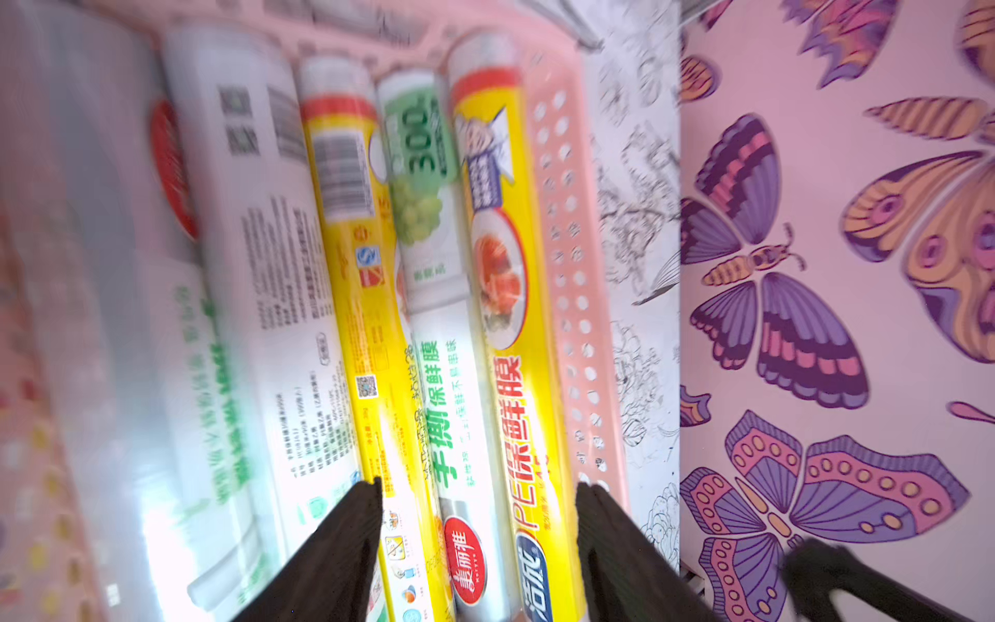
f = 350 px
- If I want the fingers aimed exactly at the shallow pink perforated plastic basket at (295, 35), how do I shift them without going forward, in mm? Return JSON. Use signs: + is left and up.
- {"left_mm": 74, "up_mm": 115}
- How much approach distance remains between the fingertips and the shallow pink perforated plastic basket at (295, 35), in mm? Return JSON.
- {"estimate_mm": 108}
